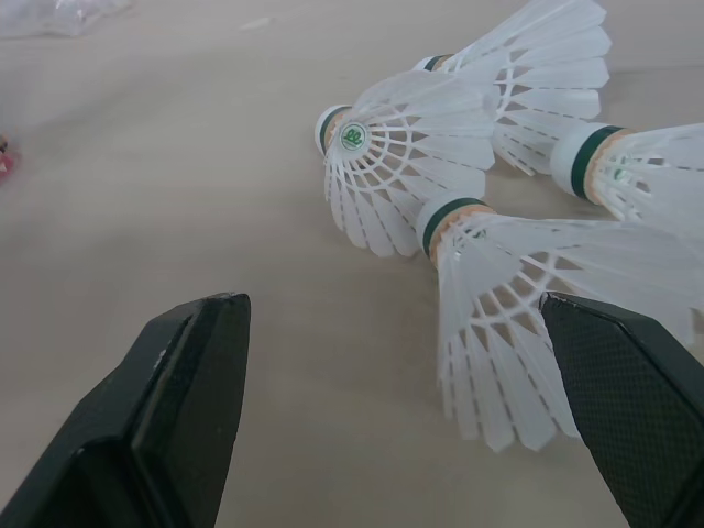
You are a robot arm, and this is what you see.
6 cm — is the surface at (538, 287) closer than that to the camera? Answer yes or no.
no
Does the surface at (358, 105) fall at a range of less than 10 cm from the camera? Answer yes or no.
no
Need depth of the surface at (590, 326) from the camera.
The camera is 8.0 cm from the surface at (590, 326).
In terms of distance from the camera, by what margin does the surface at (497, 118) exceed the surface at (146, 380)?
It's 10.4 cm deeper.
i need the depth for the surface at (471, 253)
It's about 12.3 cm away.
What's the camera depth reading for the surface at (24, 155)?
About 28.9 cm.
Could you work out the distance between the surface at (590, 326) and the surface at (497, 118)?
I get 10.8 cm.
